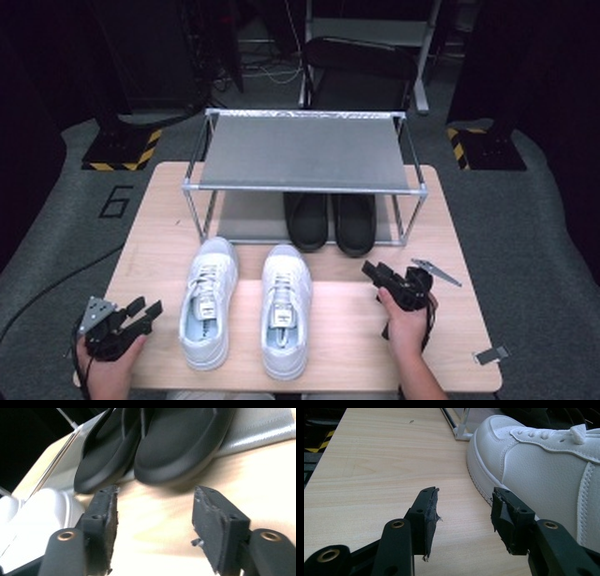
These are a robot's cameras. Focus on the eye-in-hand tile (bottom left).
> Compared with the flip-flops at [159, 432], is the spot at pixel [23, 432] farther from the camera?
Yes.
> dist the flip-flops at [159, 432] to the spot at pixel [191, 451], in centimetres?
About 6.2 centimetres.
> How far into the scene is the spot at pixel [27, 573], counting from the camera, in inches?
About 2.5 inches.
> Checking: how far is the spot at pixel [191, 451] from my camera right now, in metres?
About 0.158 metres.
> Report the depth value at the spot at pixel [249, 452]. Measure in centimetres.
About 17.6 centimetres.
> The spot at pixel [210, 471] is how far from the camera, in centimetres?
About 18.8 centimetres.
